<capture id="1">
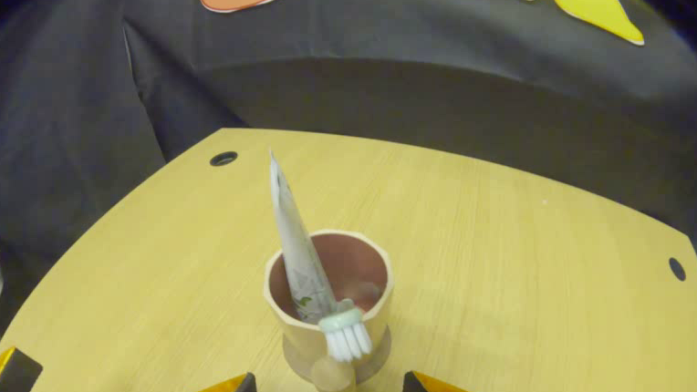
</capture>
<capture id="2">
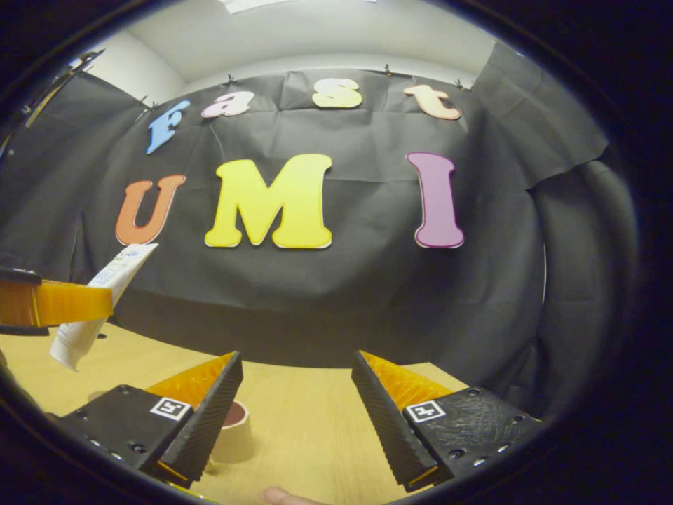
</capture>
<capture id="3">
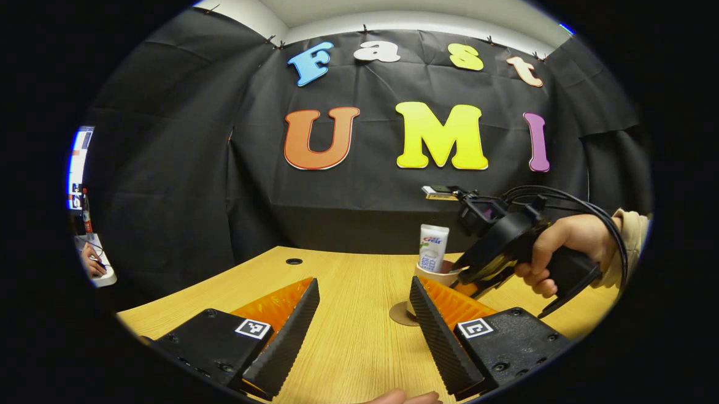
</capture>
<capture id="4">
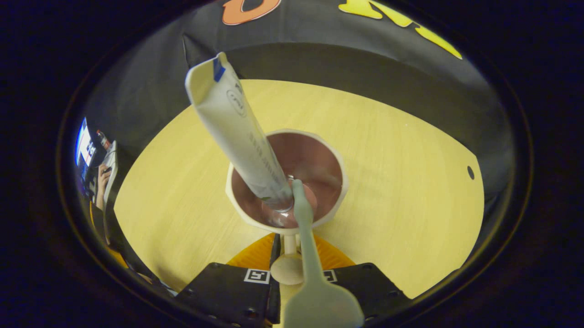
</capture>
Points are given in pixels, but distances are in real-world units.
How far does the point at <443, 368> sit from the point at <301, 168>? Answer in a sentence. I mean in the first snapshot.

They're about 374mm apart.

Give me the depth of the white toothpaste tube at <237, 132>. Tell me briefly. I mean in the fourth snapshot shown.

About 52mm from the camera.

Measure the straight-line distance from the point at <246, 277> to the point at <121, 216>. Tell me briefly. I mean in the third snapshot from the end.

Close to 609mm.

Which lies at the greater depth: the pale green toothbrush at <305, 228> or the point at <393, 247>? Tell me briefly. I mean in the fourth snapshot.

Probably the point at <393, 247>.

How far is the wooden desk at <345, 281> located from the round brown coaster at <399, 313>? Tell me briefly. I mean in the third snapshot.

About 179mm, straight-line.

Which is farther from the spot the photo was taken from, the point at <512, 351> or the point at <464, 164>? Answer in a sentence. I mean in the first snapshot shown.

The more distant is the point at <464, 164>.

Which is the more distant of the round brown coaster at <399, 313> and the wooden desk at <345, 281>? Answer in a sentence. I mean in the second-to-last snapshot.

The wooden desk is further away.

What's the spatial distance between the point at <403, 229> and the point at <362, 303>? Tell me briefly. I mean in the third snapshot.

About 374mm.

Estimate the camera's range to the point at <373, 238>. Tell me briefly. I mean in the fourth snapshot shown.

Roughly 149mm from the viewpoint.

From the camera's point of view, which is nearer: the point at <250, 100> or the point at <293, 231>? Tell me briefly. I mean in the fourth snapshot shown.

The point at <293, 231>, by the look of it.

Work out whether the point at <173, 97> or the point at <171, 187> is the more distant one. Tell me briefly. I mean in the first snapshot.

The point at <173, 97>.

